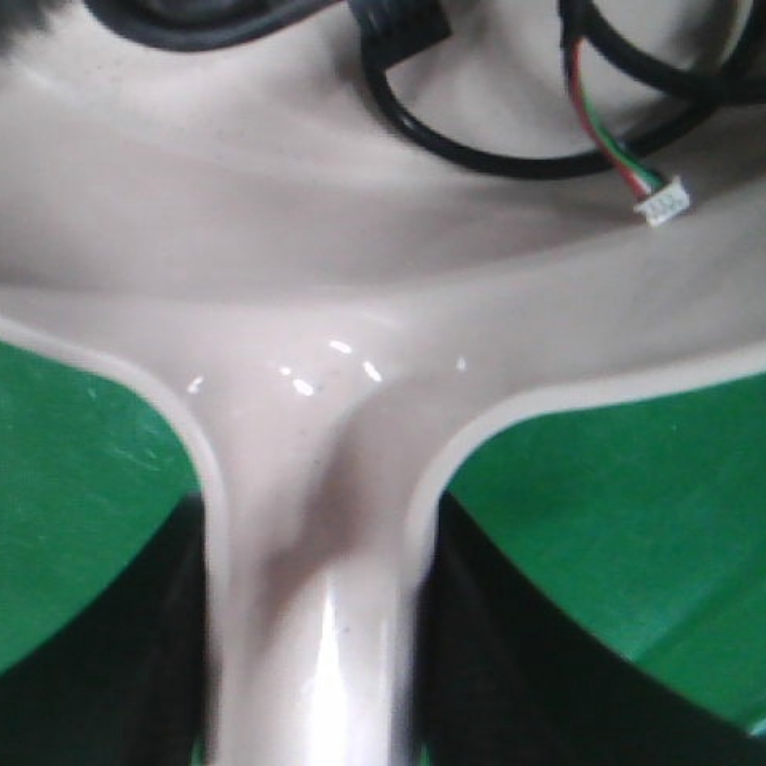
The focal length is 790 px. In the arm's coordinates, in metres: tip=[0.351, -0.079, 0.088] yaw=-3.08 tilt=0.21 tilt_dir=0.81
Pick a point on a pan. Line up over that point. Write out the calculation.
Pan: pixel (229, 209)
Spot straight below the gripper: (320, 543)
Gap right in the picture ≈ -0.023 m
Gap up in the picture ≈ 0.037 m
Picture right, in the arm's axes = (cos(yaw), sin(yaw)) = (cos(-3.08), sin(-3.08)) = (-0.998, -0.062)
Picture up, in the arm's axes = (-sin(yaw), cos(yaw)) = (0.062, -0.998)
Move = gap right × picture right + gap up × picture up = -0.023 × (-0.998, -0.062) + 0.037 × (0.062, -0.998) = (0.025, -0.036) m
Target = tip + move = (0.351, -0.079) + (0.025, -0.036) = (0.376, -0.115) m
Distance to move = √(0.025² + (-0.036)²) = 0.044 m
Lined up before moving (within 0.02 m)? 0.044 ≥ 0.02, so no
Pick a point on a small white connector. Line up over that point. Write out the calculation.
Small white connector: pixel (661, 201)
Spot straight below the gripper: (320, 543)
Gap right in the picture ≈ 0.046 m
Gap up in the picture ≈ 0.047 m
Picture right, in the arm's axes = (cos(yaw), sin(yaw)) = (cos(-3.08), sin(-3.08)) = (-0.998, -0.062)
Picture up, in the arm's axes = (-sin(yaw), cos(yaw)) = (0.062, -0.998)
Move = gap right × picture right + gap up × picture up = 0.046 × (-0.998, -0.062) + 0.047 × (0.062, -0.998) = (-0.043, -0.050) m
Target = tip + move = (0.351, -0.079) + (-0.043, -0.050) = (0.308, -0.129) m
Distance to move = √((-0.043)² + (-0.050)²) = 0.066 m
Lined up before moving (within 0.02 m)? 0.066 ≥ 0.02, so no
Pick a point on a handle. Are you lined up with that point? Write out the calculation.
Handle: pixel (318, 607)
Spot straight below the gripper: (320, 543)
Gap right in the picture ≈ 0.003 m
Gap up in the picture ≈ 0.012 m (as if seen from straight overhead; perspective puts the point's pixel below the landing spot)
Picture right, in the arm's axes = (cos(yaw), sin(yaw)) = (cos(-3.08), sin(-3.08)) = (-0.998, -0.062)
Picture up, in the arm's axes = (-sin(yaw), cos(yaw)) = (0.062, -0.998)
Move = gap right × picture right + gap up × picture up = 0.003 × (-0.998, -0.062) + 0.012 × (0.062, -0.998) = (-0.002, -0.012) m
Target = tip + move = (0.351, -0.079) + (-0.002, -0.012) = (0.349, -0.091) m
Distance to move = √((-0.002)² + (-0.012)²) = 0.012 m
Lined up (within 0.02 m)? 0.012 < 0.02, so yes
